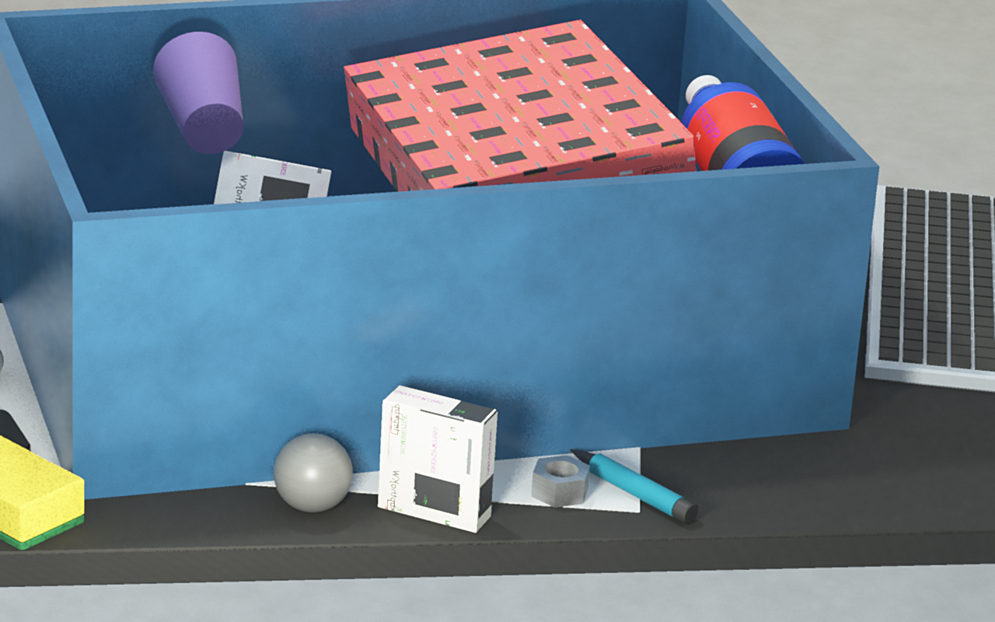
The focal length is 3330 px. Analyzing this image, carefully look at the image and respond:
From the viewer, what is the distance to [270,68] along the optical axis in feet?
8.887

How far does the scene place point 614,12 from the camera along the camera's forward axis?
2.776m

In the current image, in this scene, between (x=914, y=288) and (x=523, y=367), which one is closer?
(x=523, y=367)

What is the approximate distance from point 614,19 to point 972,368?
42.8cm

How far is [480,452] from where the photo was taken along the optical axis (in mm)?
2346

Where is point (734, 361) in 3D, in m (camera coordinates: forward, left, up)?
(2.496, -0.178, -0.038)

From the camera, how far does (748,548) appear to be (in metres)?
2.400

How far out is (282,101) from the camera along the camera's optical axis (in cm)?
272.5

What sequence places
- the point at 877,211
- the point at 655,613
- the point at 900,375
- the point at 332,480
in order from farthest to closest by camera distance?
the point at 655,613 > the point at 877,211 > the point at 900,375 > the point at 332,480

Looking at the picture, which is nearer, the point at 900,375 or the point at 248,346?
the point at 248,346

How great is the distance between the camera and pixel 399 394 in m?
2.371

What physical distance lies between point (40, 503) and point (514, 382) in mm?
365

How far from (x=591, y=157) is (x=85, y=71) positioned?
0.459 metres

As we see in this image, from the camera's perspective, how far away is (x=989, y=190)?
192.57 inches

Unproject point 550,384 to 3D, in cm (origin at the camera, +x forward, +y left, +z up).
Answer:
(245.8, -3.9, -5.4)

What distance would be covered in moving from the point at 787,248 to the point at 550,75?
265 mm

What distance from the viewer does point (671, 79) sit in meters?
2.819
